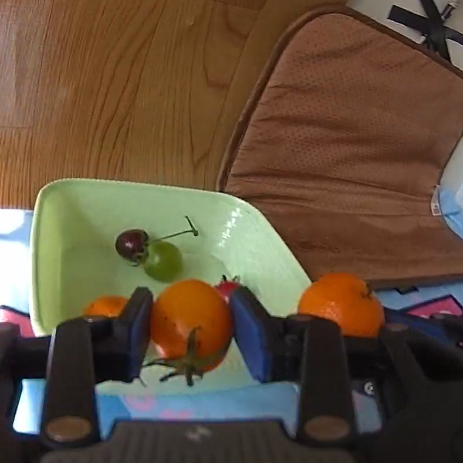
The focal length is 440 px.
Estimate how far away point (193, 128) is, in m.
0.427
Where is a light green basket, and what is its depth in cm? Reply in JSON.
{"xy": [77, 265], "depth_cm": 31.0}
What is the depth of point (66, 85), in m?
0.356
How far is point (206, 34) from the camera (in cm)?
36.8
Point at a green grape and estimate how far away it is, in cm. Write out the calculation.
Pixel: (162, 263)
Endpoints: (156, 280), (169, 243)
Apparent span = sqrt((169 - 156)**2 + (280 - 243)**2) = 39 px
Physical span ~ 2.8 cm
Depth = focal length * physical span / apparent span = 440 * 2.8 / 39 = 31.6 cm
